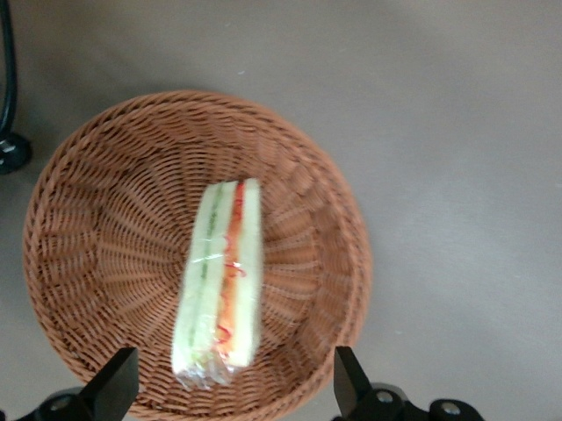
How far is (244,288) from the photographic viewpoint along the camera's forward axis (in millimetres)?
255

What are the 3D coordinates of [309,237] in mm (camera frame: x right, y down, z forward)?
(24, 20, 313)

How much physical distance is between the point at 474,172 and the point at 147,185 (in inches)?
11.77

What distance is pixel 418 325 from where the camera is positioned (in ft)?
1.086

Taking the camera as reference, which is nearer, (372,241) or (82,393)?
(82,393)

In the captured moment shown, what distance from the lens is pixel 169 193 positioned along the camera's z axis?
0.313 meters

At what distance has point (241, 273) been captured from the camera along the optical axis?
0.256m

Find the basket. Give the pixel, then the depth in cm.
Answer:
[78,219], 29.4 cm

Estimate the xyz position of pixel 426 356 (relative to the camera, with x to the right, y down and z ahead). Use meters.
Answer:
(0.141, 0.140, 0.334)

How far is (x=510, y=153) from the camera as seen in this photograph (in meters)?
0.305

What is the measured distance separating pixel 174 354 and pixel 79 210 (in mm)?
151

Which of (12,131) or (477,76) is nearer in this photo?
(477,76)

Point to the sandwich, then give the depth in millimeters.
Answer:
(221, 282), 252 millimeters

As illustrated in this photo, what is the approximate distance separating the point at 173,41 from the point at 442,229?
11.92 inches

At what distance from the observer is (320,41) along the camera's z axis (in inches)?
11.93

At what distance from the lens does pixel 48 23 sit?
30.8 centimetres

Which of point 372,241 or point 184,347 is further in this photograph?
point 372,241

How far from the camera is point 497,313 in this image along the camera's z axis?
32.4 centimetres

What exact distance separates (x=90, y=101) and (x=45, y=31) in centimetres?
7.1
